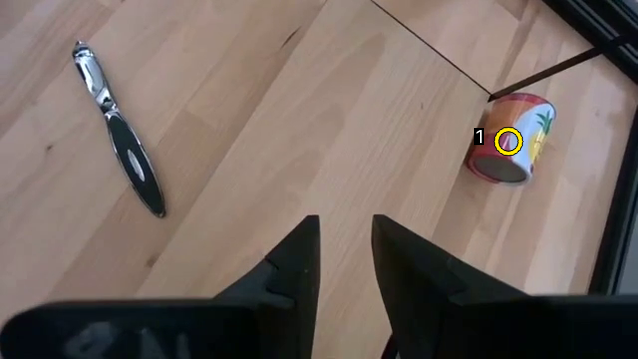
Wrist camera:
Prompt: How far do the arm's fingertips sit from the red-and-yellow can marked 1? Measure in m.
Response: 0.296 metres

